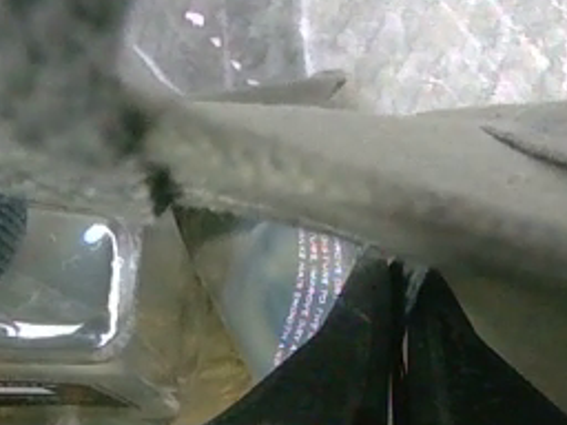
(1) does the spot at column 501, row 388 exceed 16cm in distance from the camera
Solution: no
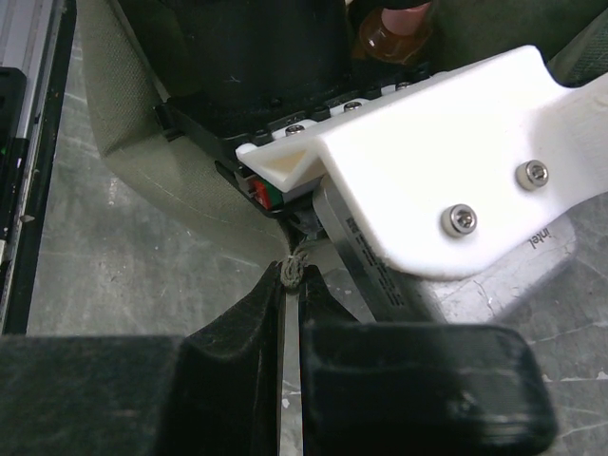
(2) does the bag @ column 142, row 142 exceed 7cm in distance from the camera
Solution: yes
